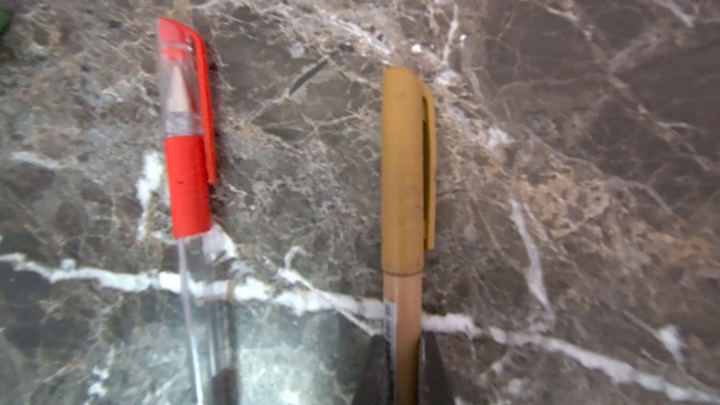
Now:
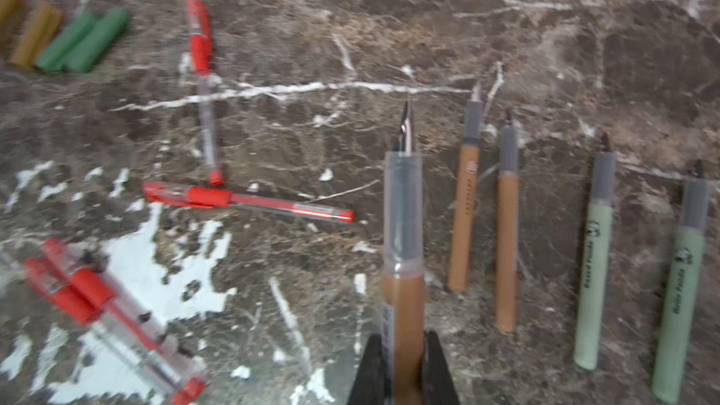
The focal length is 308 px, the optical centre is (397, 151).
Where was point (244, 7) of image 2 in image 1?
[302, 64]
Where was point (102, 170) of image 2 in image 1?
out of view
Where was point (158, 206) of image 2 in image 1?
out of view
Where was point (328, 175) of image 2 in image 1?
out of view
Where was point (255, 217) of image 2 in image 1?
out of view
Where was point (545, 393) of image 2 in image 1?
out of view
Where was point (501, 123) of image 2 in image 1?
out of view
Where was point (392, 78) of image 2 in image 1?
[633, 351]
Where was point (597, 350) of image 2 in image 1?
out of view
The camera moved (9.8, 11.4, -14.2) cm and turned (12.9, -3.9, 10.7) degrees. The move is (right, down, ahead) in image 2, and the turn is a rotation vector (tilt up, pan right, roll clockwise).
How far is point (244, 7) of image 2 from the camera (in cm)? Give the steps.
Match in image 1: (302, 64)
Lens distortion: small, but non-square pixels can throw off triangulation
Depth by eye: about 25.3 cm
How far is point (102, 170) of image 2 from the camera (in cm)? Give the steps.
Match in image 1: out of view, so can't triangulate
Depth by eye: about 23.0 cm
